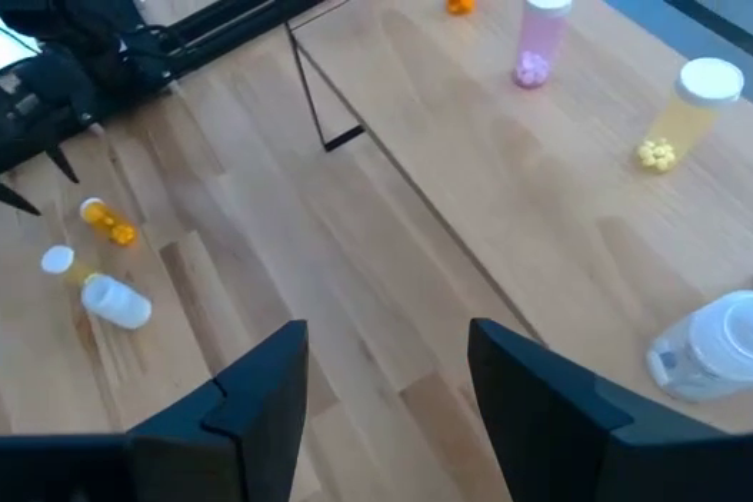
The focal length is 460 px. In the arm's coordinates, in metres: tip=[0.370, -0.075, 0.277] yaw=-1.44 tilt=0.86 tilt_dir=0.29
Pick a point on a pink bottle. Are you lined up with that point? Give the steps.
Pink bottle: at (532, 47)
Where the gripper would land, going straight down: (431, 453)
Offset right in the picture ≈ 0.083 m
Offset up in the picture ≈ 0.216 m
Picture right, in the arm's axes = (cos(yaw), sin(yaw)) = (cos(-1.44), sin(-1.44)) = (0.130, -0.991)
Picture up, in the arm's axes = (-sin(yaw), cos(yaw)) = (0.991, 0.130)
Move = offset right × picture right + offset up × picture up = 0.083 × (0.130, -0.991) + 0.216 × (0.991, 0.130) = (0.225, -0.054) m
New position = tip + move = (0.370, -0.075) + (0.225, -0.054) = (0.595, -0.129) m
Length of the move = √(0.225² + (-0.054)²) = 0.231 m
Lined up (within 0.02 m)? 0.231 ≥ 0.02, so no
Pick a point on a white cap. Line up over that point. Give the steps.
White cap: at (709, 83)
Where the gripper would land, going straight down: (431, 453)
Offset right in the picture ≈ 0.147 m
Offset up in the picture ≈ 0.140 m
Picture right, in the arm's axes = (cos(yaw), sin(yaw)) = (cos(-1.44), sin(-1.44)) = (0.130, -0.991)
Picture up, in the arm's axes = (-sin(yaw), cos(yaw)) = (0.991, 0.130)
Move = offset right × picture right + offset up × picture up = 0.147 × (0.130, -0.991) + 0.140 × (0.991, 0.130) = (0.158, -0.127) m
New position = tip + move = (0.370, -0.075) + (0.158, -0.127) = (0.528, -0.202) m
Length of the move = √(0.158² + (-0.127)²) = 0.203 m
Lined up already (within 0.02 m)? 0.203 ≥ 0.02, so no
